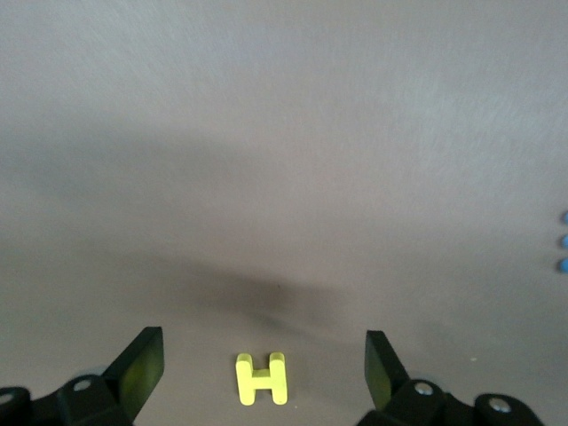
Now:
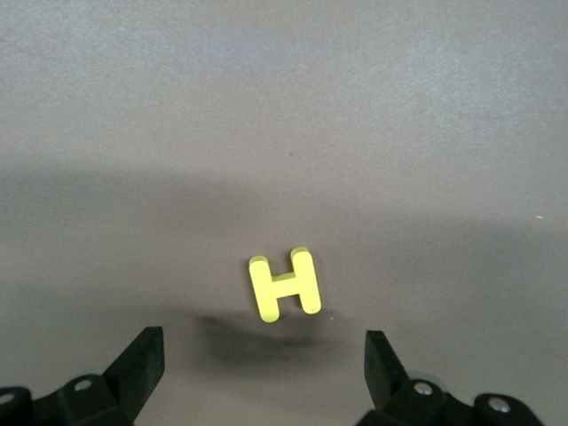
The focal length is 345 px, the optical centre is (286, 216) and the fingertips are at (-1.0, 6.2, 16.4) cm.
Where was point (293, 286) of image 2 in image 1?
[267, 383]
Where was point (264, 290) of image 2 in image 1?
[245, 382]
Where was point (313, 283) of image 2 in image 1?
[283, 383]
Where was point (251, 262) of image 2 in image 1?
[238, 360]
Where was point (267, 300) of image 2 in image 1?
[246, 389]
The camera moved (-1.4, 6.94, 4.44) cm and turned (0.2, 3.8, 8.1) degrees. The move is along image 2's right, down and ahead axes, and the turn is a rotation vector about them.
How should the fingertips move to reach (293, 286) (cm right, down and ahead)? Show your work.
In image 1: (267, 383)
Lens distortion: small
Corrected for the turn = (267, 383) rotated by (-0.2, -3.8, -8.1) degrees = (268, 388)
Shift in y = 388 - 286 = 102 px
Pixels from centre = 388 - 216 = 172 px
Depth = (focal length * move down - pixels from centre * move ahead) / shift = (345 * 6.94 - 172 * 4.44) / 102 = (2394.3 - 763.68) / 102 = 1630.62 / 102 = 16.0 cm
Right of the camera = (x - centre x) * depth / focal length = (293 - 286) * 16.0 / 345 = 0.3 cm
Down from the camera = (y - centre y) * depth / focal length = (286 - 216) * 16.0 / 345 = 3.2 cm
From the fingertips = (right, down, depth) - fingertips = (0.3, 3.2, 16.0) - (-1.0, 6.2, 16.4) = (1.3, -3.0, -0.4) cm
Is that point where the fingertips would close? no
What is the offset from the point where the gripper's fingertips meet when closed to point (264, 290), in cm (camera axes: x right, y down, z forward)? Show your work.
In image 1: (245, 382)
Lens distortion: small
Corrected for the turn = (245, 382) rotated by (-0.2, -3.8, -8.1) degrees = (246, 391)
Shift in y = 391 - 290 = 101 px
Pixels from centre = 391 - 216 = 175 px
Depth = (focal length * move down - pixels from centre * move ahead) / shift = (345 * 6.94 - 175 * 4.44) / 101 = (2394.3 - 777) / 101 = 1617.3 / 101 = 16.0 cm
Right of the camera = (x - centre x) * depth / focal length = (264 - 286) * 16.0 / 345 = -1.0 cm
Down from the camera = (y - centre y) * depth / focal length = (290 - 216) * 16.0 / 345 = 3.4 cm
From the fingertips = (right, down, depth) - fingertips = (-1.0, 3.4, 16.0) - (-1.0, 6.2, 16.4) = (0.0, -2.8, -0.4) cm
Is that point where the fingertips would close? no
